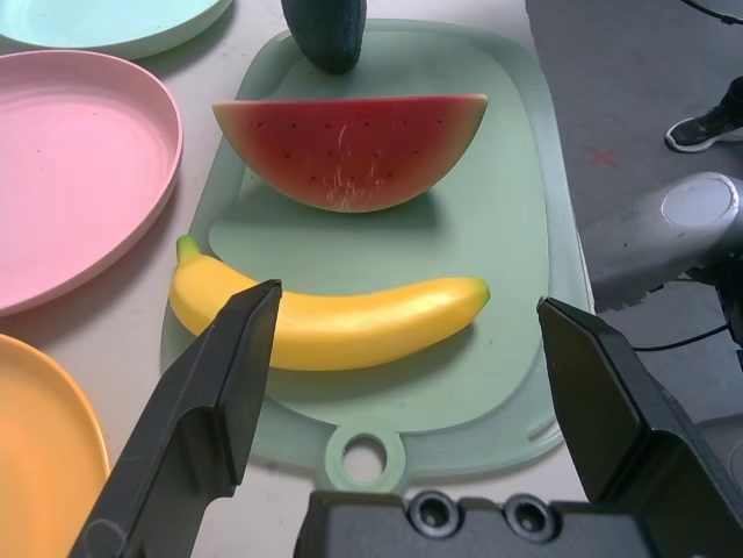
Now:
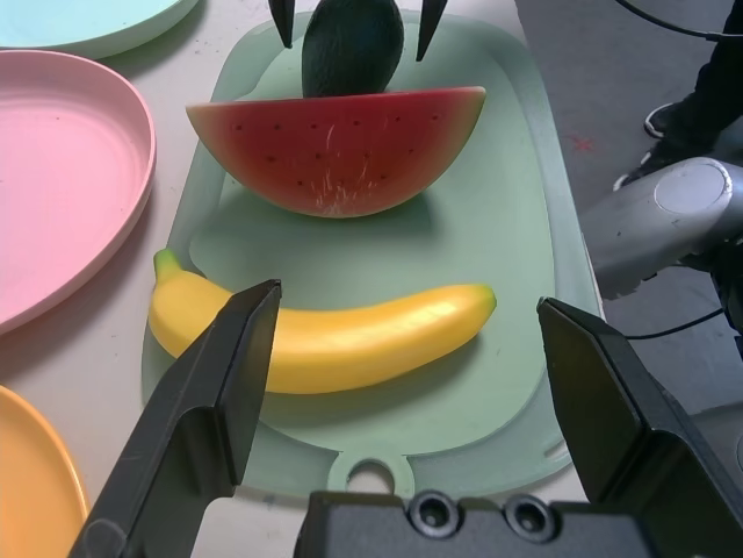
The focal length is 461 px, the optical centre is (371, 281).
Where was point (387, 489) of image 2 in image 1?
[380, 465]
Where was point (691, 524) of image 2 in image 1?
on the gripper
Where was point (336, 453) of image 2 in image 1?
[334, 427]
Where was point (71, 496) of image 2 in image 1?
[96, 455]
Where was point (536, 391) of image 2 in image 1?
[525, 379]
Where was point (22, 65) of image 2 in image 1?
[66, 64]
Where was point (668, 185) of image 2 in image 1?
[675, 198]
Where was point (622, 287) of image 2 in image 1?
[628, 298]
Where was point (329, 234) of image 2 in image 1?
[338, 227]
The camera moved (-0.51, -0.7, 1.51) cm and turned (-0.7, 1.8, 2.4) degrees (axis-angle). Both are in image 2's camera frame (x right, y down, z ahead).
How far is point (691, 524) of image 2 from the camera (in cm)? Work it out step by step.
Same point in image 1: it moves with the camera, so can't triangulate
Depth ~ 7.3 cm
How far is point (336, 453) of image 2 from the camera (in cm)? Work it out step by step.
Same point in image 1: (334, 427)
Lens distortion: small
With the camera's turn undone = (334, 427) rotated by (0.7, -1.8, -2.4) degrees = (326, 423)
Disparity in y = 423 - 453 = -30 px
Pixels from centre = 423 - 281 = 142 px
Depth = (focal length * move down - pixels from centre * move ahead) / disparity = (461 * (-0.7) - 142 * 1.51) / (-30) = (-322.7 - 214.42) / (-30) = -537.12 / (-30) = 17.9 cm
